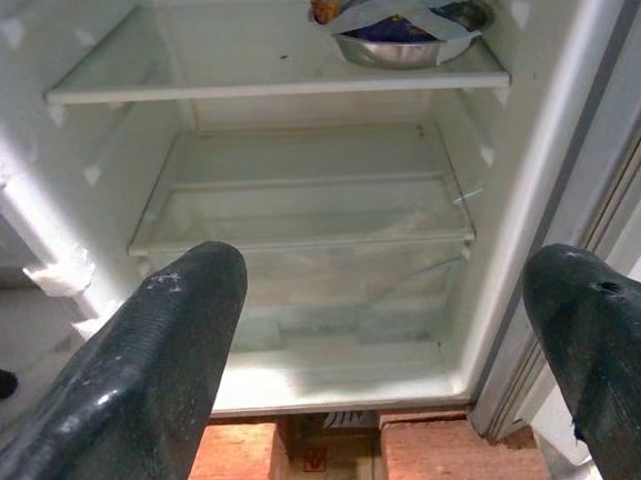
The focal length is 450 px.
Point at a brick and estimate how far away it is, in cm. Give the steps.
Pixel: (438, 461)
Edges: (384, 464), (541, 457)
Span in pixels = sqrt((541 - 384)^2 + (464 - 457)^2) = 157 px
True span ≈ 20.9 cm
Depth = focal length * true span / span in pixels = 450 * 20.9 / 157 = 59.9 cm
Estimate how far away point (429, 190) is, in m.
0.589
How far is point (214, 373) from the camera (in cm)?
8.4
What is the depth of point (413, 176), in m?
0.594
